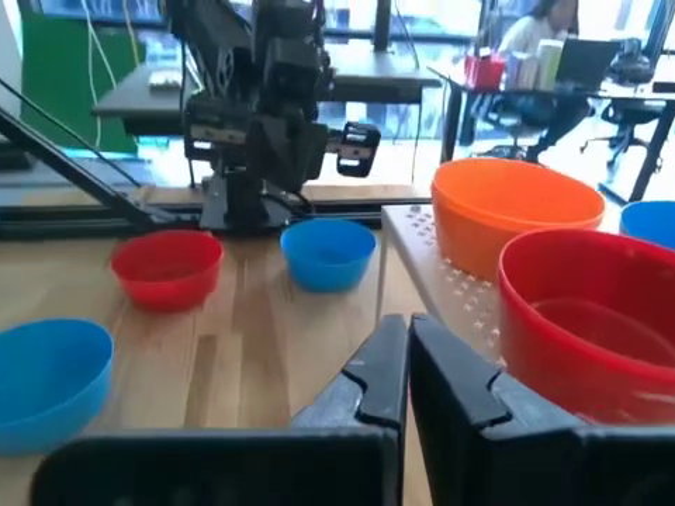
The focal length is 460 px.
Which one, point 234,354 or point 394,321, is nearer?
point 394,321

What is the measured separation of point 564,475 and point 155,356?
1.527 feet

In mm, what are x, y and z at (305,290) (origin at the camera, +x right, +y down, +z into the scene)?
(-37, 45, 556)

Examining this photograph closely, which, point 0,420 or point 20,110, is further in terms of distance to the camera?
point 20,110

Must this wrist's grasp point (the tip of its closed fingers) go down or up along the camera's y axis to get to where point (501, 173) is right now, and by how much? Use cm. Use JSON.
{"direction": "up", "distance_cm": 8.3}

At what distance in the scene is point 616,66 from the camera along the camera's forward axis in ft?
8.238

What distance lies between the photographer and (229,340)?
475 millimetres

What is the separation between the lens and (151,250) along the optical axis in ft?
1.848

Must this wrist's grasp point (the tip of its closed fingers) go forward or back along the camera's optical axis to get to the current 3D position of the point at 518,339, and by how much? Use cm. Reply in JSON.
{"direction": "forward", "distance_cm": 9.7}

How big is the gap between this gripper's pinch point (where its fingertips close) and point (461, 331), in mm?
157

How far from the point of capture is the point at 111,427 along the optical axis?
38.0cm

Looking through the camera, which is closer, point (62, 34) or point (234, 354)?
point (234, 354)

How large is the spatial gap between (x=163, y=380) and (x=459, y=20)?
3357mm

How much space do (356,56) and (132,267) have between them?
1.021 meters

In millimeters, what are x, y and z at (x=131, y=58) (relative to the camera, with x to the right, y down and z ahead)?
(-1333, -1265, 3039)

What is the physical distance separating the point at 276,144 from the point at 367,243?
20.5 cm

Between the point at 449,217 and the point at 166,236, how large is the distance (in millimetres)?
393

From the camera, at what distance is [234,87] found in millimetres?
496

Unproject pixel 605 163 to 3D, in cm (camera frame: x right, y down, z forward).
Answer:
(194.1, -64.7, 318.3)

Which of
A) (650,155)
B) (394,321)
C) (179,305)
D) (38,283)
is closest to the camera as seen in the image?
(394,321)

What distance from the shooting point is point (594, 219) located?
269mm

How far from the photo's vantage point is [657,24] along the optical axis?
3.261 m

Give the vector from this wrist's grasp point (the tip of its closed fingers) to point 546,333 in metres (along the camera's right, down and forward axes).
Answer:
(0.069, 0.015, 0.074)

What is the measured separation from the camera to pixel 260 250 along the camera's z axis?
634mm

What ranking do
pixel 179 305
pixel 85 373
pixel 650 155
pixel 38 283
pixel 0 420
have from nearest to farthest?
pixel 0 420 → pixel 85 373 → pixel 179 305 → pixel 38 283 → pixel 650 155

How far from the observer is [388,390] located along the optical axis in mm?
68

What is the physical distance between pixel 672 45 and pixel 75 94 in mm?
4369
